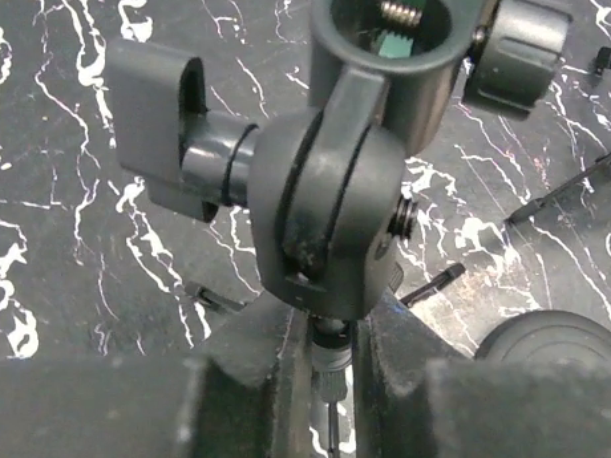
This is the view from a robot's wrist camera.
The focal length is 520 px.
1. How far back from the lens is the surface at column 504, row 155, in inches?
14 inches.
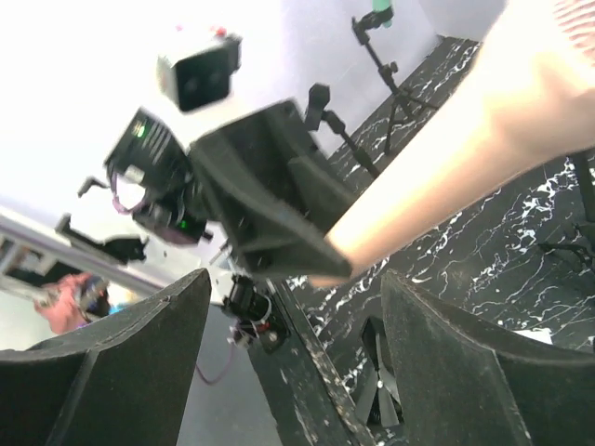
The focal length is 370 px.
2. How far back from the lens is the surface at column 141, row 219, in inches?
15 inches.
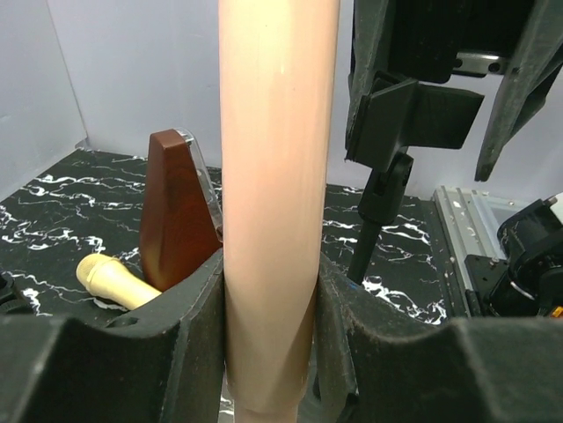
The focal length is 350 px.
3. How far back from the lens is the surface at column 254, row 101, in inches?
3 inches.
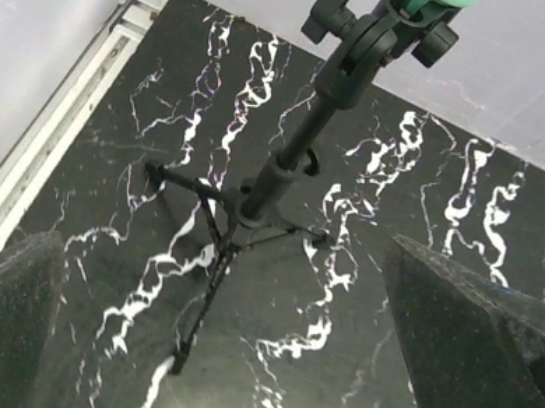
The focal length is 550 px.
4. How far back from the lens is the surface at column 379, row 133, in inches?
21 inches.
